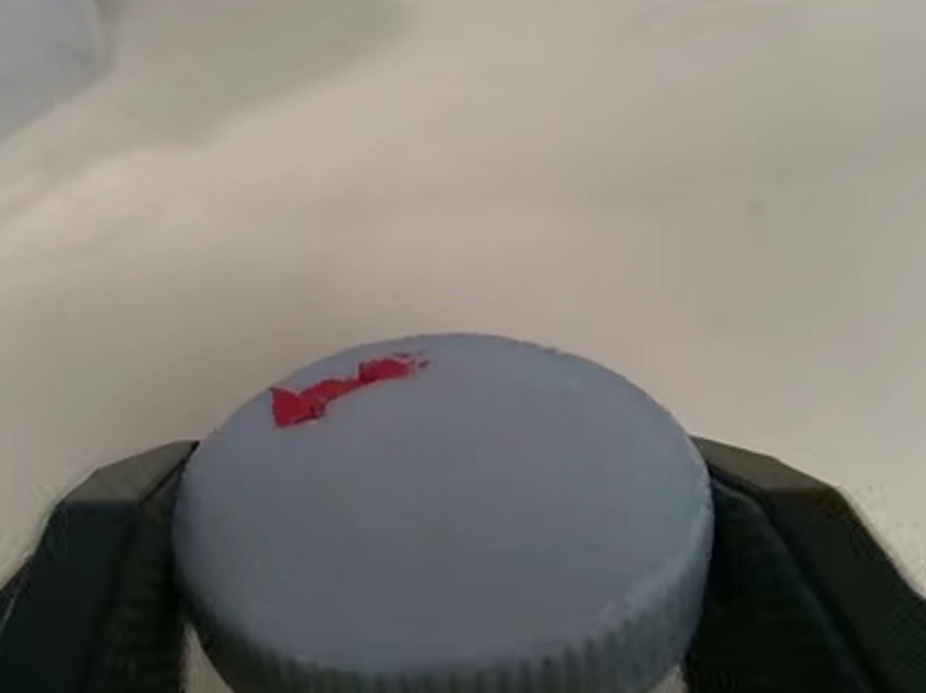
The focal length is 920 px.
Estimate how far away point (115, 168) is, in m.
0.21
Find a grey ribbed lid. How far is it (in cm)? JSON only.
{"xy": [445, 538], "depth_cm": 7.5}
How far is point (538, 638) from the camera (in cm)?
6.7
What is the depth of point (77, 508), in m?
0.08
